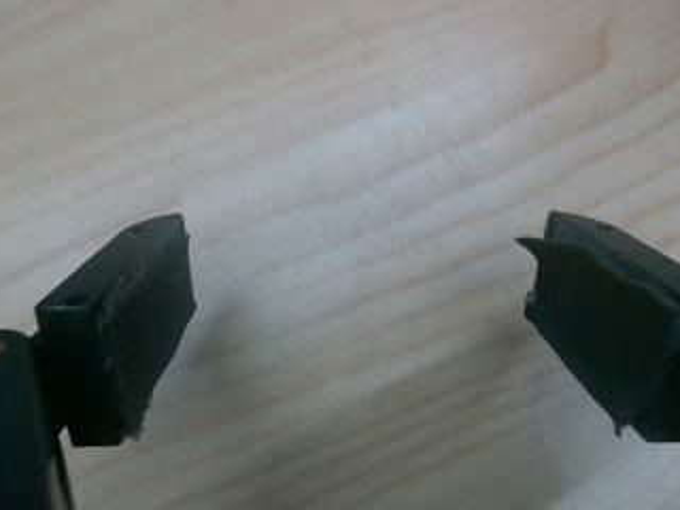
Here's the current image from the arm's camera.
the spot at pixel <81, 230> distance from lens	11.6 cm.
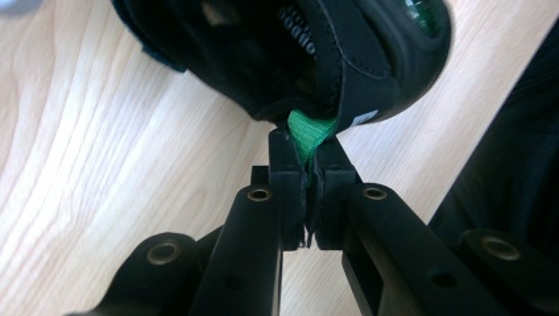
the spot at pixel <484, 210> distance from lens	23.0 cm.
